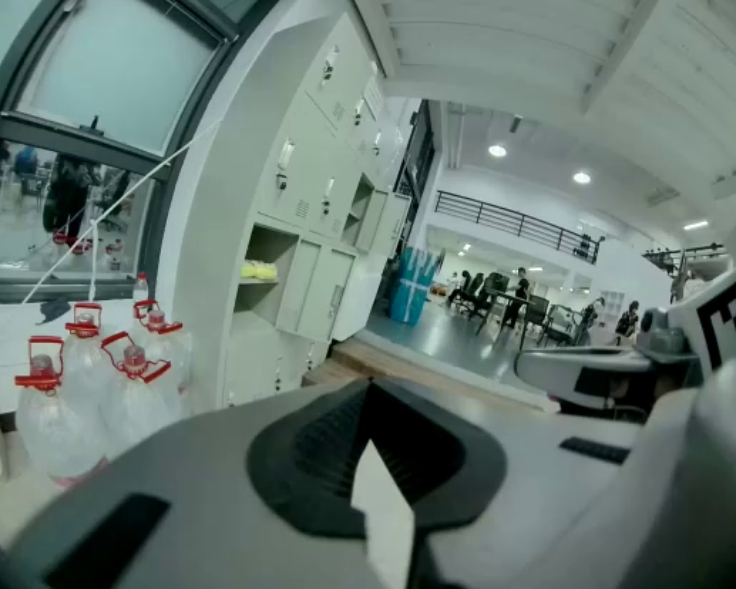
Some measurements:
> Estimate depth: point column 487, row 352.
Approximately 240 cm.
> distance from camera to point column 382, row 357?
Approximately 169 cm.
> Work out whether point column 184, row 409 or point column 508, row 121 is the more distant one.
Point column 508, row 121.
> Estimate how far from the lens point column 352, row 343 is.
Approximately 176 cm.
